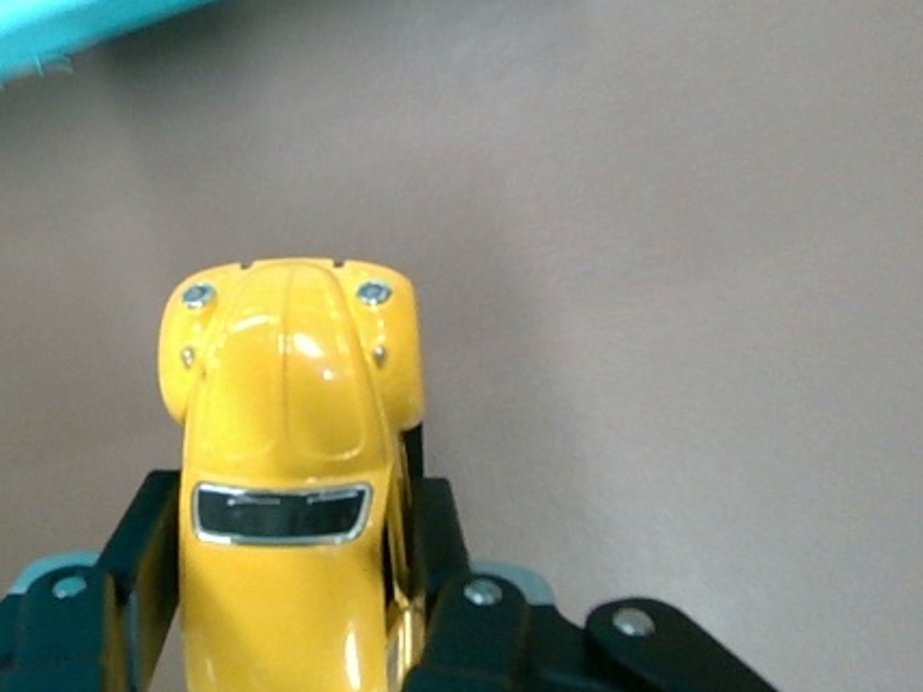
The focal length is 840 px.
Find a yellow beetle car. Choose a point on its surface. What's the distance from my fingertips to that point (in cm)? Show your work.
Where the fingertips would meet: at (297, 551), depth ≈ 16.4 cm
Yellow beetle car: at (292, 386), depth ≈ 13.9 cm
Forward = object depth - fingertip depth = 13.9 - 16.4 = -2.5 cm
Right of the fingertips ≈ 0.1 cm
Down from the fingertips ≈ -3.7 cm
Total distance = √(forward² + right² + down²) = √((-2.5)² + 0.1² + (-3.7)²) = 4.5 cm
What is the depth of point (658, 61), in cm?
30.8
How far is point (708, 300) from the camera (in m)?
0.320
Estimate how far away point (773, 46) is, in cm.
30.4
